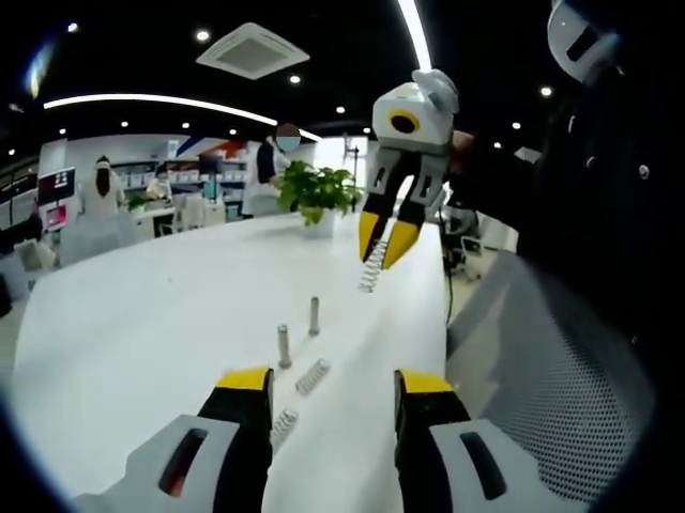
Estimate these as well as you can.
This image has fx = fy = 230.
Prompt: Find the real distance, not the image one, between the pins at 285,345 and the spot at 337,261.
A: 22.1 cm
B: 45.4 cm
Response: B

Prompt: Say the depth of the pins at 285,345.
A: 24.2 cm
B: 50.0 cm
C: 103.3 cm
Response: A

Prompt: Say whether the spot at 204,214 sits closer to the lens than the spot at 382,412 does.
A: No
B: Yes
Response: A

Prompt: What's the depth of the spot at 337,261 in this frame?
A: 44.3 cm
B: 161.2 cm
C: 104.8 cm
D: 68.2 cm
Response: D

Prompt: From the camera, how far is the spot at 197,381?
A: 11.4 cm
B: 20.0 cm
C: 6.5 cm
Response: B

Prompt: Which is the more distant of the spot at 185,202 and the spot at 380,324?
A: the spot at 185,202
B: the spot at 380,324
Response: A

